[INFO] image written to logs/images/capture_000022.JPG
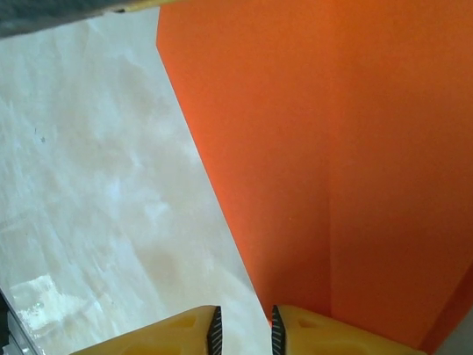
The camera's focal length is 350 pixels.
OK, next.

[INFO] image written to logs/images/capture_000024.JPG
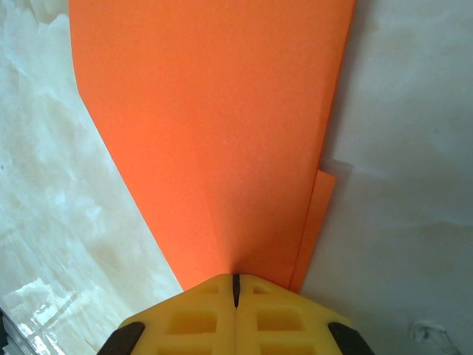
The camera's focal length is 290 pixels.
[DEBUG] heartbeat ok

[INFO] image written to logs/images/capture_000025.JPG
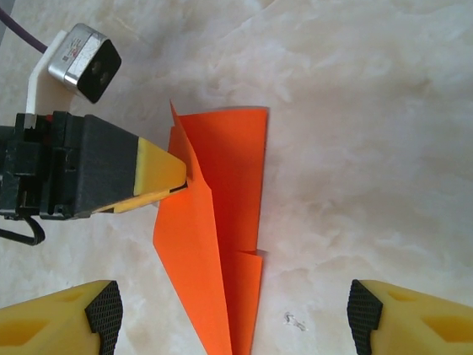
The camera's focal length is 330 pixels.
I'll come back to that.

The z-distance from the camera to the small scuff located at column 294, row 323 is 196 mm.
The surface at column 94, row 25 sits 424 mm from the camera.
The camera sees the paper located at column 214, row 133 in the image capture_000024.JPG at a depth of 82 mm.
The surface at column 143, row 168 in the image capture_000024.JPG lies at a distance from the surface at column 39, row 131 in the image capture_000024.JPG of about 77 mm.
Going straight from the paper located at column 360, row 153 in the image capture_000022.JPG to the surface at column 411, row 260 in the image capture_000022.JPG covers 25 mm.
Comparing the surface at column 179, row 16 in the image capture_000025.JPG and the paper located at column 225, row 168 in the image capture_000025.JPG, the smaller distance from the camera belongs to the paper located at column 225, row 168 in the image capture_000025.JPG.
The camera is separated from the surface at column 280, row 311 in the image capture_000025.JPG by 202 mm.
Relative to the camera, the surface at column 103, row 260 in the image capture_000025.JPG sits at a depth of 305 mm.
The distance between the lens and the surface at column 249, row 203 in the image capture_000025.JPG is 229 mm.
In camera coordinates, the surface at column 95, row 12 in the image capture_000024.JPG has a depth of 95 mm.
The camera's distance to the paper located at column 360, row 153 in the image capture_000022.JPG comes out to 75 mm.
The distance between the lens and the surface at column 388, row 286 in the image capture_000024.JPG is 68 mm.
